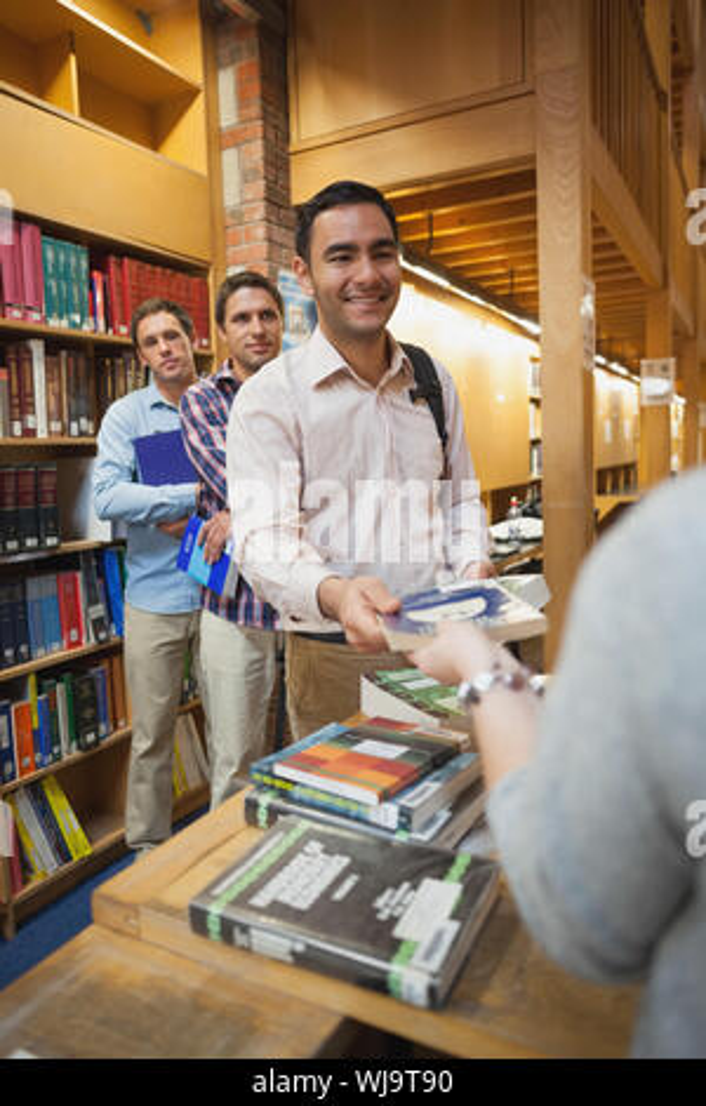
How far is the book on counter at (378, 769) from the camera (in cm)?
101.4
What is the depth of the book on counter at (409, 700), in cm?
139.5
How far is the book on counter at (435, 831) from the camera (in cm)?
102.0
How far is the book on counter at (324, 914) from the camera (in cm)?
81.9
